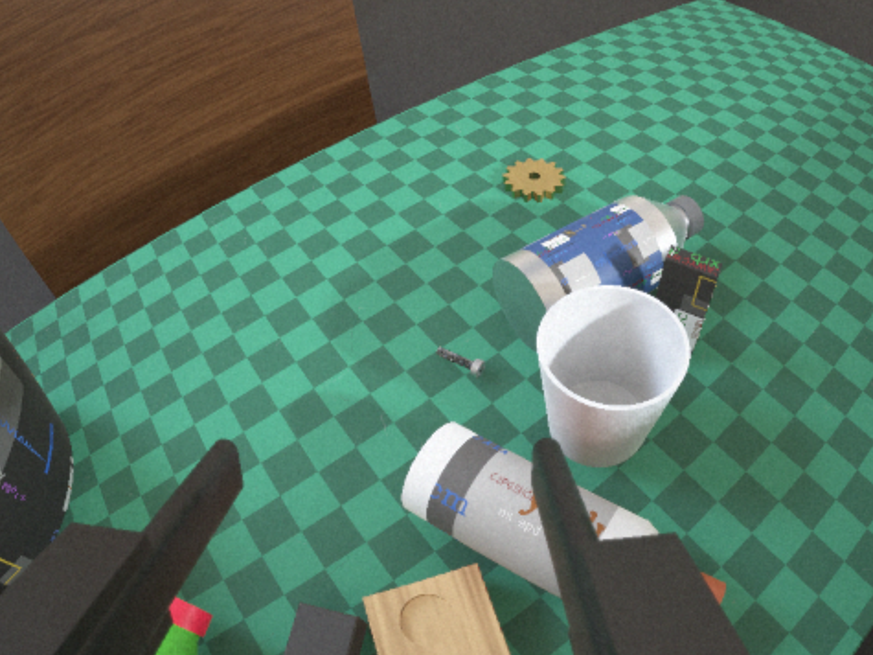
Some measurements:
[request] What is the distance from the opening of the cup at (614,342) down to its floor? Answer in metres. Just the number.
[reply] 0.073
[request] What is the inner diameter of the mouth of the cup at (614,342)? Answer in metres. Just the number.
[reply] 0.071
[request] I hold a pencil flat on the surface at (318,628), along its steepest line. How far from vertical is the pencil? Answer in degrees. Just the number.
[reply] 90
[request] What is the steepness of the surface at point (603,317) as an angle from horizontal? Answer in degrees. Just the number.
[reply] 84
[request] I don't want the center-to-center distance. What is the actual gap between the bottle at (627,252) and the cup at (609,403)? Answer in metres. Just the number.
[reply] 0.012
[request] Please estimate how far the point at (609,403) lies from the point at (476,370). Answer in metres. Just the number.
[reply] 0.083
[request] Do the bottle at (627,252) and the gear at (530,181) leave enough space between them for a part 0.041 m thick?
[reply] yes
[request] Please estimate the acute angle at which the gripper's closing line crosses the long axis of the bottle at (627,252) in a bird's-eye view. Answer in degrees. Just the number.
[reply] 30
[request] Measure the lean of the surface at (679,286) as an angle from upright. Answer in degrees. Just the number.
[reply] 0
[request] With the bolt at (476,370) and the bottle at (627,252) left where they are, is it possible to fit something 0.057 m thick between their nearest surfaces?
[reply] no
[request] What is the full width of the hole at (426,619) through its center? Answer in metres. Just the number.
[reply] 0.026
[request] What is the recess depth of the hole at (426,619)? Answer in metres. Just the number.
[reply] 0.003
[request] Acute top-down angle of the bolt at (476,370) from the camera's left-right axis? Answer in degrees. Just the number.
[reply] 33
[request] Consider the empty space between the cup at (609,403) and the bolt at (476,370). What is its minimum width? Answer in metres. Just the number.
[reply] 0.048
